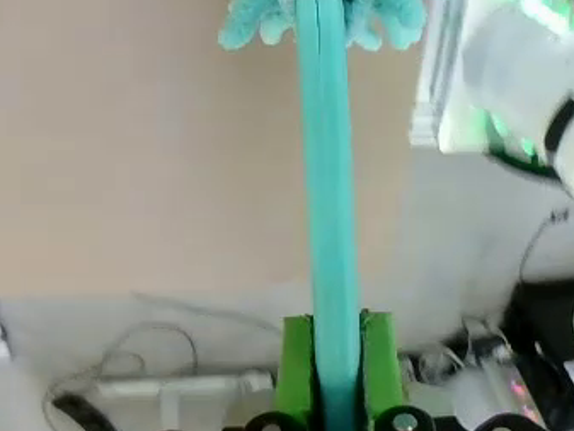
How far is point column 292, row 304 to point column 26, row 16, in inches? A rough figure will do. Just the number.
61
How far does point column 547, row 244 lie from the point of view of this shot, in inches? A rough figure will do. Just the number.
75
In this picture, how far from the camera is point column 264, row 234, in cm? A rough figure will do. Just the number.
60
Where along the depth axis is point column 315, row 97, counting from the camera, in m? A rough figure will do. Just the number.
0.12
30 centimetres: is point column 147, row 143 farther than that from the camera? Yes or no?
Yes.
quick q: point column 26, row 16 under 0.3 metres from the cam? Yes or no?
No.
